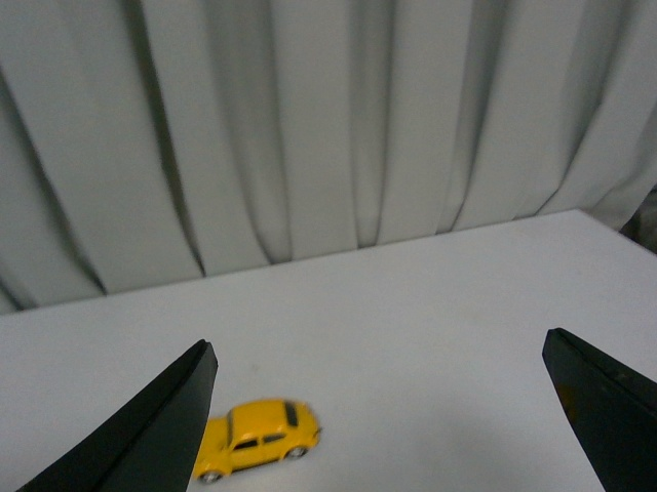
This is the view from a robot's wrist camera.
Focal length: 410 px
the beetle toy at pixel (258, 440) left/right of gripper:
left
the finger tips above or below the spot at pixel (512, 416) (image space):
above
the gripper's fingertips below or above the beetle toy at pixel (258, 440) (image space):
above
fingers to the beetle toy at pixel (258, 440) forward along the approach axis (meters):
0.13
